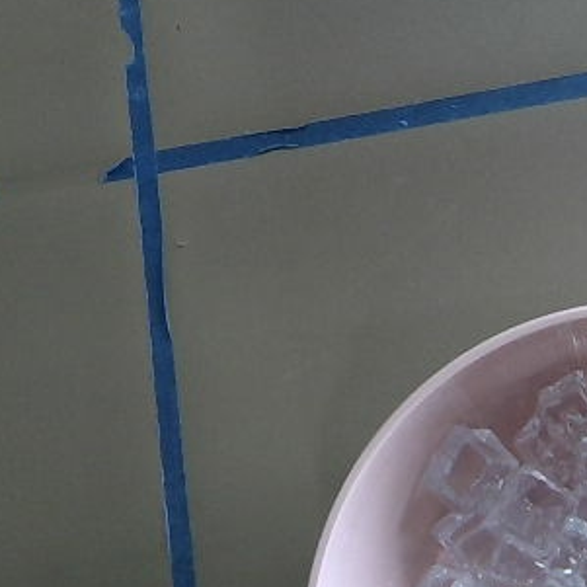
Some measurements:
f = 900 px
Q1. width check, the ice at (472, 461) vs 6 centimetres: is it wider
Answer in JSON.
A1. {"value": false}

